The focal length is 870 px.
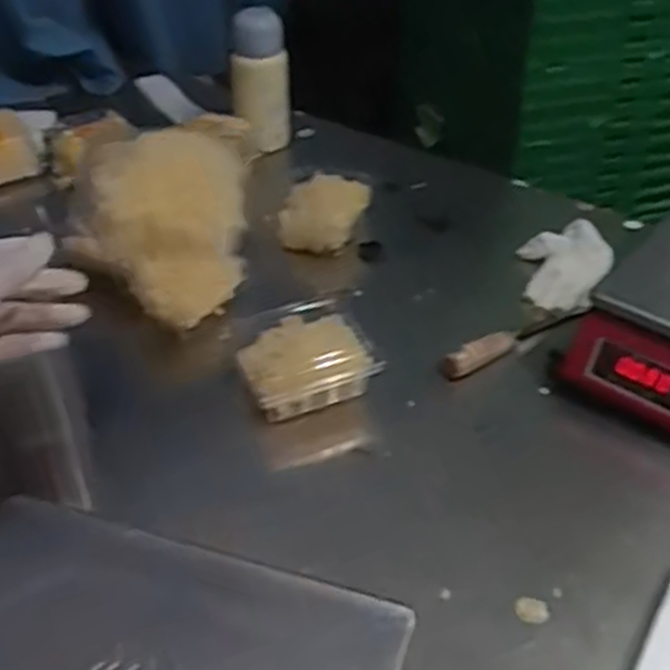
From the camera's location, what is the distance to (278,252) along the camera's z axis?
102.4 cm

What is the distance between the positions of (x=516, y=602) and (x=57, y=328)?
1.290 ft

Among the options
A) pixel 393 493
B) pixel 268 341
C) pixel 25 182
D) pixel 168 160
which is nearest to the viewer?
pixel 168 160

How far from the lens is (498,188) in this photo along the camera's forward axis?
3.692 ft

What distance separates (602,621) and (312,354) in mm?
336

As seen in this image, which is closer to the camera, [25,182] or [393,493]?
[393,493]

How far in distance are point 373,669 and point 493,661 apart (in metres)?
0.158

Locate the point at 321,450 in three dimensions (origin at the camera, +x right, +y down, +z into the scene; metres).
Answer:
(-0.013, 0.108, 0.812)

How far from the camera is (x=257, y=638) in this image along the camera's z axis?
1.760 ft

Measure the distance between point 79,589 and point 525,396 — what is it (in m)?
0.461

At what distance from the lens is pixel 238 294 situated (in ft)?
3.117

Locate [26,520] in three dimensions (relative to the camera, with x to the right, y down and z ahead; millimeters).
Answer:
(-207, 125, 593)

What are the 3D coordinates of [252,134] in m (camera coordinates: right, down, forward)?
(-0.110, -0.268, 1.161)

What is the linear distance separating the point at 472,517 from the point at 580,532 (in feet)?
0.292

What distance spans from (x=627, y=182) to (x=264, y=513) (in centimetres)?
79.0

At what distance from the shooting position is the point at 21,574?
22.02 inches

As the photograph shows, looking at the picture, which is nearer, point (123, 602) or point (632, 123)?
point (123, 602)

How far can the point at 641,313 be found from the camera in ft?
2.557

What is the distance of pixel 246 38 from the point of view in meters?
1.134

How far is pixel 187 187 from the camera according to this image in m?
0.641

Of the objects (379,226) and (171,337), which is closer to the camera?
(171,337)

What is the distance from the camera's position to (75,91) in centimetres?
134.3

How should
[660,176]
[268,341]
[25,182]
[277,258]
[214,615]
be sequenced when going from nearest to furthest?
[214,615]
[268,341]
[277,258]
[25,182]
[660,176]
